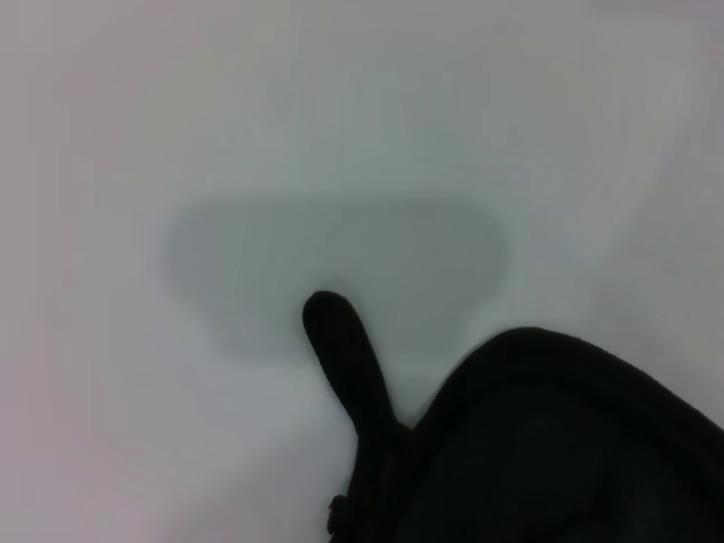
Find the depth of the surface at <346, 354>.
Looking through the camera, the surface at <346, 354> is about 23.5 cm away.
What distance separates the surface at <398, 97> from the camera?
The camera is separated from the surface at <398, 97> by 24.3 cm.
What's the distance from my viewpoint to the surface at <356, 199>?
Relative to the camera, the surface at <356, 199> sits at a depth of 24.0 cm.
